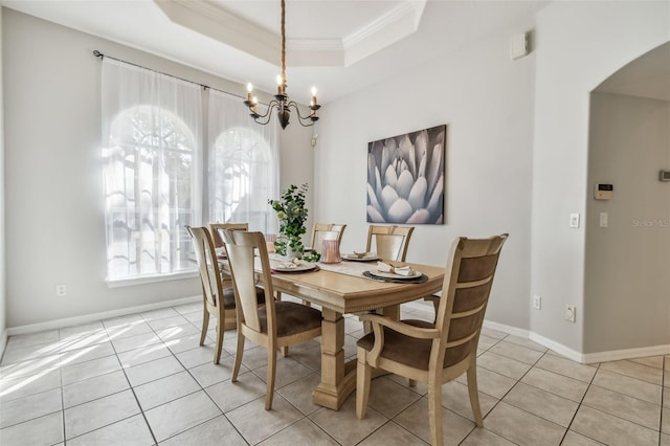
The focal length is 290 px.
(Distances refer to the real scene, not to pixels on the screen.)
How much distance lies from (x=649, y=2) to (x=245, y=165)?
13.0ft

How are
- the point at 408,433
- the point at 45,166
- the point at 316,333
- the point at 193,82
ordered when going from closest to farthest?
the point at 408,433, the point at 316,333, the point at 45,166, the point at 193,82

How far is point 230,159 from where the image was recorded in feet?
12.9

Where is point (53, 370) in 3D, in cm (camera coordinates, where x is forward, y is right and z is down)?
(209, -200, 105)

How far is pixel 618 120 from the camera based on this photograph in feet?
7.45

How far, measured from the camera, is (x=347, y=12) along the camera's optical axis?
293 cm

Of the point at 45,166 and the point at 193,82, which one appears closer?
the point at 45,166

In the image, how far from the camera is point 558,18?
2418 mm

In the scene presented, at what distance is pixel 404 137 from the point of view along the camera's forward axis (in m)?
3.61

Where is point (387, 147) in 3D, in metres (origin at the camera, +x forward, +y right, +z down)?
(3.78, 0.68, -0.98)

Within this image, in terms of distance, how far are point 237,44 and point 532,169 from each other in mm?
3209

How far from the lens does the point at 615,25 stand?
2.04 metres

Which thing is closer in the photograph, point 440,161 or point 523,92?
point 523,92

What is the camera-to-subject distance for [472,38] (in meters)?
2.97

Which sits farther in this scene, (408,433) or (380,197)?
(380,197)

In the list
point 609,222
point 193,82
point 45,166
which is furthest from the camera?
point 193,82

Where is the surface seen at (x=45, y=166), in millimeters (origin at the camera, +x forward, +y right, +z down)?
(2746, -2704, -523)

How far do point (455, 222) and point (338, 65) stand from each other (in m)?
2.31

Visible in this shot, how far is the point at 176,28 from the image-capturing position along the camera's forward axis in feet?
9.36

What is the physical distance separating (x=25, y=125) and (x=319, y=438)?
3.55m

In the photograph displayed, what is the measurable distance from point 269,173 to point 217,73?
1412 millimetres

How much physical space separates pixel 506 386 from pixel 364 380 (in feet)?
3.47

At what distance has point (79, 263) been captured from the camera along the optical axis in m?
2.95
